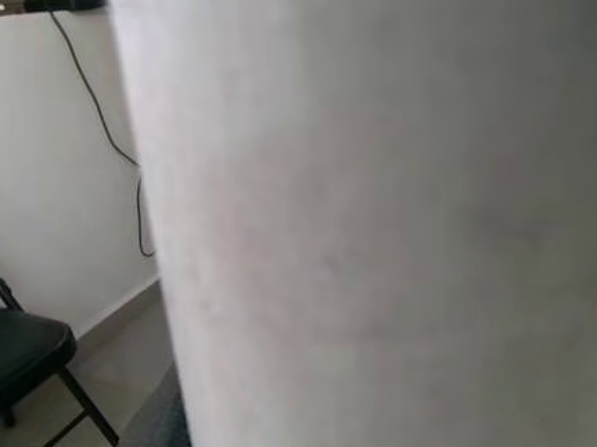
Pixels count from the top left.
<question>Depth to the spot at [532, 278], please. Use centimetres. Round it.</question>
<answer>approx. 5 centimetres</answer>
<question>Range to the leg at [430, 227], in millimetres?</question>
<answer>approx. 48 millimetres</answer>
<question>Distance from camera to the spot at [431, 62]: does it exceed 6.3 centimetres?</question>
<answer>nope</answer>
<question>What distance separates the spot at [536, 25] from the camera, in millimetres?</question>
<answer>approx. 42 millimetres</answer>
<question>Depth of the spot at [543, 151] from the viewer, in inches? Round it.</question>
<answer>approx. 2 inches</answer>
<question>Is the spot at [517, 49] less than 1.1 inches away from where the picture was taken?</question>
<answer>nope</answer>
